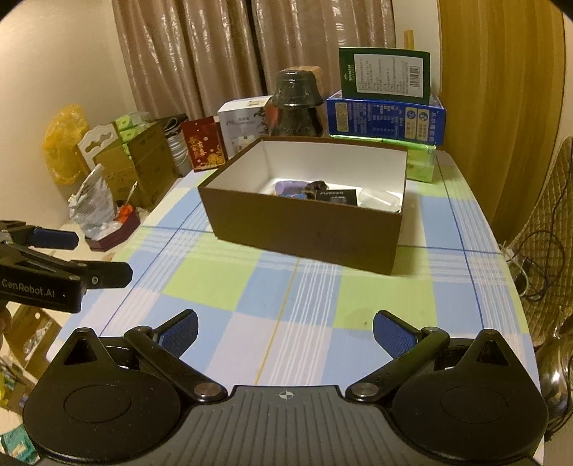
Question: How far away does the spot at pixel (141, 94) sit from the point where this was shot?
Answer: Depth: 1488 mm.

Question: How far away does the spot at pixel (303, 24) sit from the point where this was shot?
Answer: Depth: 1090 mm.

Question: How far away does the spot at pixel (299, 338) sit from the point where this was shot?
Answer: Depth: 335 mm.

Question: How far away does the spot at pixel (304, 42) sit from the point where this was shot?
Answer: Depth: 1169 mm.

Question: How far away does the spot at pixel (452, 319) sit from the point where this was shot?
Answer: Depth: 311 mm.

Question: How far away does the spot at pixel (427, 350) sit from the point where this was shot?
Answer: Depth: 71 mm.

